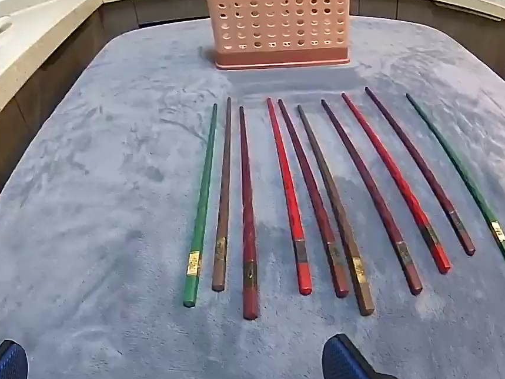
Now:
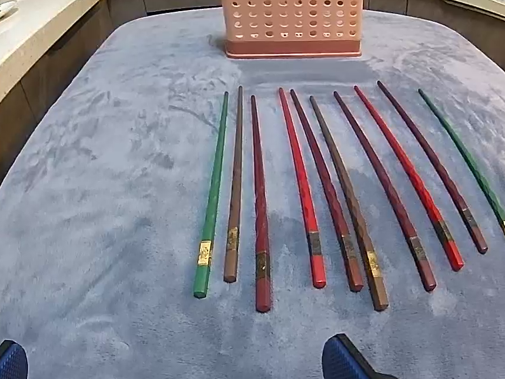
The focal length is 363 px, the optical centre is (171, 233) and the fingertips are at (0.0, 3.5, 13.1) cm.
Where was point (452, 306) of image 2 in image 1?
[440, 309]
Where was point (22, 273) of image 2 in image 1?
[19, 286]
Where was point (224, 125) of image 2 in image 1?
[213, 137]
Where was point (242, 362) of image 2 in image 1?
[231, 368]
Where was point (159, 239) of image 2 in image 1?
[151, 251]
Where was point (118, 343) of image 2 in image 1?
[112, 351]
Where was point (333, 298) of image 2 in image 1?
[319, 304]
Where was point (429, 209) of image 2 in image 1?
[416, 214]
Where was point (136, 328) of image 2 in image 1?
[129, 336]
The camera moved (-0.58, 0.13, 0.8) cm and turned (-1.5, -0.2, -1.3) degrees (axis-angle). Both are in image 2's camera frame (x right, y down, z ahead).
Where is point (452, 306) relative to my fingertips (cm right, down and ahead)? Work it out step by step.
Same point in image 1: (440, 309)
Lens distortion: too large to triangulate
Depth by eye ≈ 17.4 cm
Right of the camera ≈ 17.7 cm
Down from the camera ≈ 4.6 cm
From the fingertips = (right, down, depth) - fingertips = (17.7, 4.6, 17.4) - (0.0, 3.5, 13.1) = (17.7, 1.1, 4.3) cm
Between the fingers? no
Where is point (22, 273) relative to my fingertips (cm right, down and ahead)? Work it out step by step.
Same point in image 1: (19, 286)
Lens distortion: too large to triangulate
Depth by eye ≈ 25.0 cm
Right of the camera ≈ -11.0 cm
Down from the camera ≈ 3.0 cm
From the fingertips = (right, down, depth) - fingertips = (-11.0, 3.0, 25.0) - (0.0, 3.5, 13.1) = (-11.0, -0.5, 11.9) cm
Between the fingers? no
